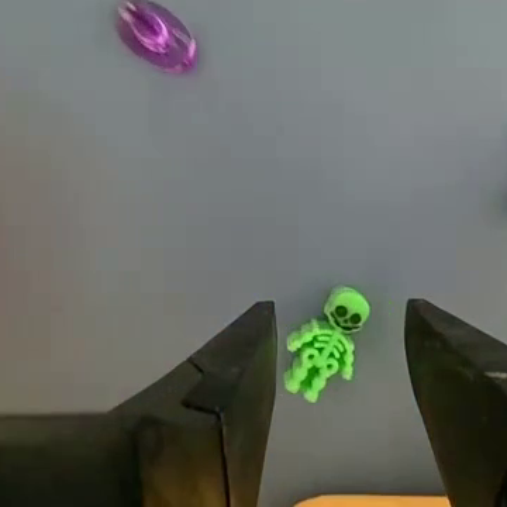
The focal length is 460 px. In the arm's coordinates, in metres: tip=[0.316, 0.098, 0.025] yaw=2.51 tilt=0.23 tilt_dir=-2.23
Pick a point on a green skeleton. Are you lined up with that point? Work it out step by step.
Green skeleton: at (324, 347)
Spot straight below the gripper: (332, 306)
Offset right in the picture ≈ -0.002 m
Offset up in the picture ≈ -0.010 m
Picture right, in the arm's axes = (cos(yaw), sin(yaw)) = (cos(2.51), sin(2.51)) = (-0.807, 0.590)
Picture up, in the arm's axes = (-sin(yaw), cos(yaw)) = (-0.590, -0.807)
Move = offset right × picture right + offset up × picture up = -0.002 × (-0.807, 0.590) + (-0.010) × (-0.590, -0.807) = (0.008, 0.007) m
Target = tip + move = (0.316, 0.098) + (0.008, 0.007) = (0.324, 0.105) m
Distance to move = √(0.008² + 0.007²) = 0.011 m
Lined up (within 0.02 m)? 0.011 < 0.02, so yes
